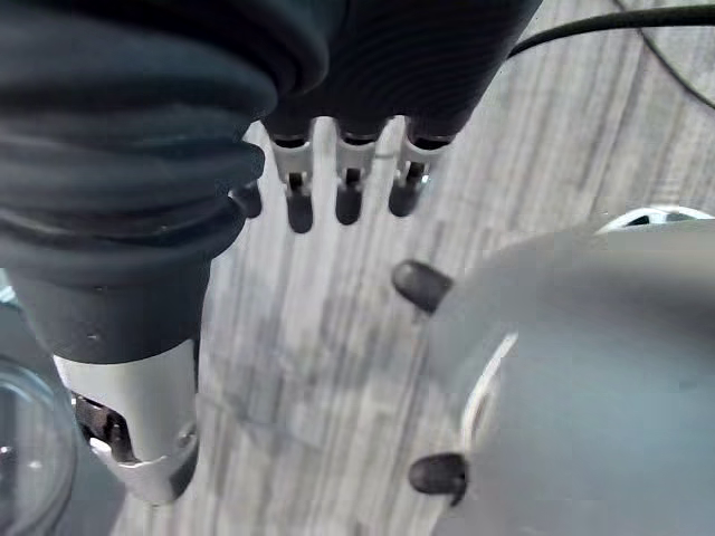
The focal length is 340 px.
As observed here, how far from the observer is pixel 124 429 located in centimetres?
8.1

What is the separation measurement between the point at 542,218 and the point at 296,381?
0.54m

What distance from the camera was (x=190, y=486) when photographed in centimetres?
81.0

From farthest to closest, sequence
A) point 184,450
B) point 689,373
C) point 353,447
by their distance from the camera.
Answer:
point 353,447 > point 689,373 > point 184,450

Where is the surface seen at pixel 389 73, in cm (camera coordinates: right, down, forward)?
(0.8, -3.8, 6.2)

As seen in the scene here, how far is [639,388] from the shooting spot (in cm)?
13.7

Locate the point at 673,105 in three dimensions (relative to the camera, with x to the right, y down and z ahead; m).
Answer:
(0.470, -0.252, 0.472)

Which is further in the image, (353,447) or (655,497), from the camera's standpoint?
(353,447)

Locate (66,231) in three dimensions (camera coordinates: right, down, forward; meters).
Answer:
(-0.036, -0.006, 0.043)

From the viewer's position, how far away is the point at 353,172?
148mm

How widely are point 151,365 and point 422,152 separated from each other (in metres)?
0.10

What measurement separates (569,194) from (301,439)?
2.166ft

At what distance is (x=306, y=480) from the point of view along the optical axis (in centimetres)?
69.3

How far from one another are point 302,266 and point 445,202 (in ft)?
0.99

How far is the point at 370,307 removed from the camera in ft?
2.08

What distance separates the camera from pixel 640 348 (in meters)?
0.14

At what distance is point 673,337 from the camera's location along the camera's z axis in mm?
136

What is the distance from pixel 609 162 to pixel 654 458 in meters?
0.52

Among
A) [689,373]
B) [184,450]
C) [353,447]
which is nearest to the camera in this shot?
[184,450]

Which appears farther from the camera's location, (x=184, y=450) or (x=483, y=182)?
(x=483, y=182)

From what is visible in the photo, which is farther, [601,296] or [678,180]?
[678,180]

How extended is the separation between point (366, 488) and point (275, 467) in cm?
20.4

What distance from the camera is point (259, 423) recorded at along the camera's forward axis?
732 mm
